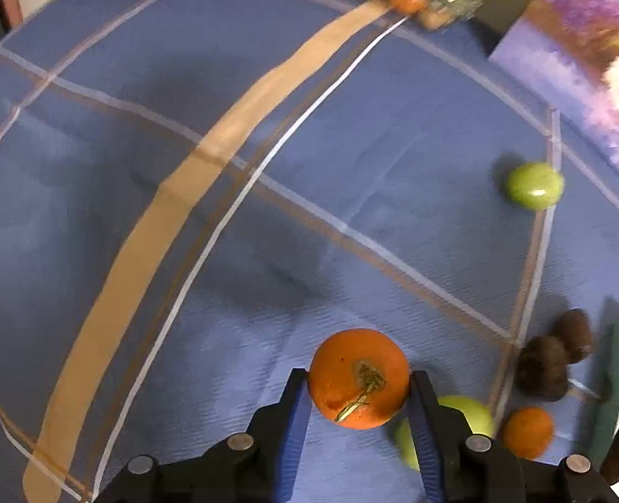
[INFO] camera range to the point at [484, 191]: 8.7 in.
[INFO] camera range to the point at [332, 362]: 4.1 in.
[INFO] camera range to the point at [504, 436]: 6.1 in.
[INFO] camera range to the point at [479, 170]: 9.0 in.
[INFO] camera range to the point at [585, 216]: 9.4 in.
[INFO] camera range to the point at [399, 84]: 9.6 in.
